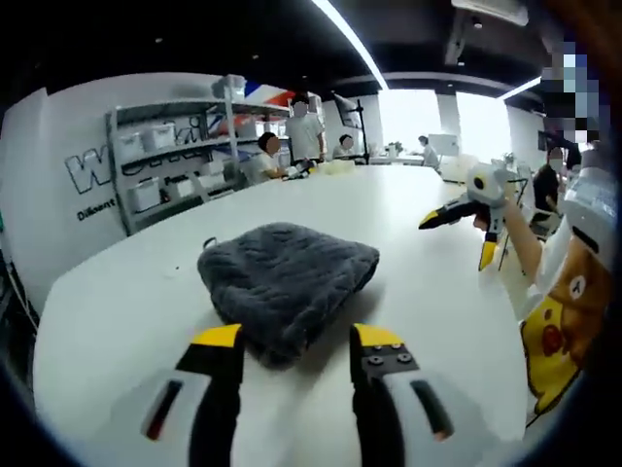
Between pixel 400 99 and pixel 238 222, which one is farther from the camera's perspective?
pixel 400 99

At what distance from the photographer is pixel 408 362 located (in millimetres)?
67

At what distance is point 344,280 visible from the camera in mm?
200

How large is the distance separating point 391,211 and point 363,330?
0.532 m

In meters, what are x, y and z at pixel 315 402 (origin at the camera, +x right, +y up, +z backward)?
(0.006, -0.144, -0.134)

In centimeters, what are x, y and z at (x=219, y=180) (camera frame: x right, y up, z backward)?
(-116.8, 71.8, -245.0)

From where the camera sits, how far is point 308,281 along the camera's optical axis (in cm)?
20.6

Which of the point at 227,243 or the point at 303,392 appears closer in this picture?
the point at 303,392

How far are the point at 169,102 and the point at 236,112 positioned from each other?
1581 millimetres

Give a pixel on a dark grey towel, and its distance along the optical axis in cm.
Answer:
(287, 277), 21.5 cm

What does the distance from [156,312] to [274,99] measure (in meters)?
4.997

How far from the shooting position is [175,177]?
2.103 metres

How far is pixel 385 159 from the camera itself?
3637 mm

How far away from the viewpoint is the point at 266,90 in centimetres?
374.3

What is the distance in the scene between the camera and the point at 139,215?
155.7 cm

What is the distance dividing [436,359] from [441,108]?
22.131ft

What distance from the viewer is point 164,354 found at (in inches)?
6.89

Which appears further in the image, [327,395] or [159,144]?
[159,144]

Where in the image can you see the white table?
[117,311]
